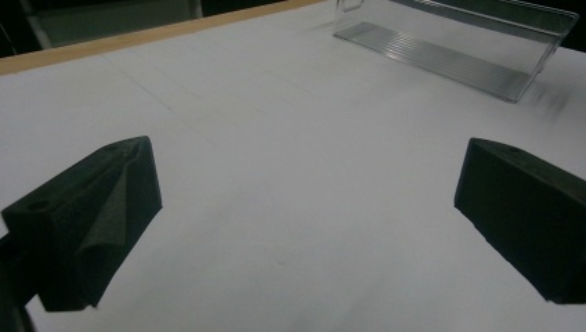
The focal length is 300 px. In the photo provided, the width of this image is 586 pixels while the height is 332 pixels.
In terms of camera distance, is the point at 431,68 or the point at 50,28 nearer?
the point at 431,68

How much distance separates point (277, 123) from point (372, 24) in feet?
0.736

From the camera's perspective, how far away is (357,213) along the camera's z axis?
7.81 inches

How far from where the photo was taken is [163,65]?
0.335m

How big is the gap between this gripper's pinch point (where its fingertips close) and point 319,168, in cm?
12.3

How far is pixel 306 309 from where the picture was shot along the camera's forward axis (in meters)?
0.151

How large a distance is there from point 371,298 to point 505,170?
0.360 feet

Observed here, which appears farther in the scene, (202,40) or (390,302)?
(202,40)

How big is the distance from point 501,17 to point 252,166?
0.292m

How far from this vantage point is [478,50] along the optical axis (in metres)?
0.329

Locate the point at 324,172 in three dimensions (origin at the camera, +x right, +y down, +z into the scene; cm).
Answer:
(2.3, 0.4, 22.6)

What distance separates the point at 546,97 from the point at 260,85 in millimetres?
328

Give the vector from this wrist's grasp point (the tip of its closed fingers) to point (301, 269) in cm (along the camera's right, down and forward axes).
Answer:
(0.0, 6.2, 5.9)

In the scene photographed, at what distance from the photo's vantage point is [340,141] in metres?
0.255

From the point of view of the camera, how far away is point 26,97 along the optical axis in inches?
10.63

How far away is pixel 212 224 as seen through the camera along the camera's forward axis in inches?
7.27

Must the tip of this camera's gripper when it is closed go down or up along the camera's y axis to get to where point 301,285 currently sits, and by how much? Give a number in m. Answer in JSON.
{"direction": "down", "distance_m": 0.068}

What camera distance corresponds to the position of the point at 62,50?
38.1 centimetres

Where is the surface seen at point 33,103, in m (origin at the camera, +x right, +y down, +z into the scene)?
(-0.231, -0.056, 0.265)

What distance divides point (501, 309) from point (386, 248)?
6.4 centimetres

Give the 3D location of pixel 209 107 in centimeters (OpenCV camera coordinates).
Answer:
(-7.8, -5.5, 28.0)

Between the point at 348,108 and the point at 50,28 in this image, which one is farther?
the point at 50,28

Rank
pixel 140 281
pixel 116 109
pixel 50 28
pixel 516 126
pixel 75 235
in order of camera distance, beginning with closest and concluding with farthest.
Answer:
pixel 75 235
pixel 140 281
pixel 116 109
pixel 516 126
pixel 50 28

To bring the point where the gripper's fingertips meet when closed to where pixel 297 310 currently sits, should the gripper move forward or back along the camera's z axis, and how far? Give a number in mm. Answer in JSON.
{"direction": "forward", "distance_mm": 43}

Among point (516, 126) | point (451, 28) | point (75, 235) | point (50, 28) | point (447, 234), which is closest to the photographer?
point (75, 235)

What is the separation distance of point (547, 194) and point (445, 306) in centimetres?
11.9

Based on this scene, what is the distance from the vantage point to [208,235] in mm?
178
